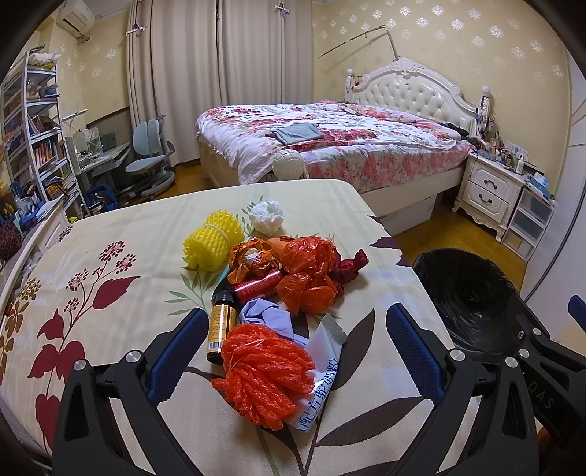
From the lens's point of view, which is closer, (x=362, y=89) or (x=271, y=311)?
(x=271, y=311)

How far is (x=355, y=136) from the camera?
83.7 cm

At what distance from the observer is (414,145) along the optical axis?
0.951 meters

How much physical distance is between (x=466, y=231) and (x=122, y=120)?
12.158 ft

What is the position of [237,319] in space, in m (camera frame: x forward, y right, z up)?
(0.195, -0.052, -0.068)

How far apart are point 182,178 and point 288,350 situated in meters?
2.631

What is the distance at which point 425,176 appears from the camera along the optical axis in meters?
1.091

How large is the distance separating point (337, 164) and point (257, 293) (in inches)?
25.55

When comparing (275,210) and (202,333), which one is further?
(275,210)

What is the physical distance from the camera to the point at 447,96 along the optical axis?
1419 millimetres

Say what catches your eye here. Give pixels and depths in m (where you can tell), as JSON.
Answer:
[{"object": "lilac wad", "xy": [267, 315], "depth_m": 0.187}, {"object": "white printed pouch", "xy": [322, 370], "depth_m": 0.146}, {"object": "yellow foam net", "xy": [212, 238]}, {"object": "white wad", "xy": [267, 216], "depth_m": 0.287}, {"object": "orange foam net", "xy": [264, 377]}, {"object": "brown bottle", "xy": [221, 326], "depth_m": 0.175}]

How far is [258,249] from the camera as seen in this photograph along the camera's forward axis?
0.231 meters

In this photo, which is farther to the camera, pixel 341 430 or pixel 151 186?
pixel 151 186

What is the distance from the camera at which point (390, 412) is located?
131mm

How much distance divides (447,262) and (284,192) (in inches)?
14.10

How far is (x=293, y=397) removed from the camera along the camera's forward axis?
0.118m

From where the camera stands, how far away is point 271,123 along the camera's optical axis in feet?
3.495

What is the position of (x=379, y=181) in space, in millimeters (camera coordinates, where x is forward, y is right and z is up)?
(907, 375, 285)
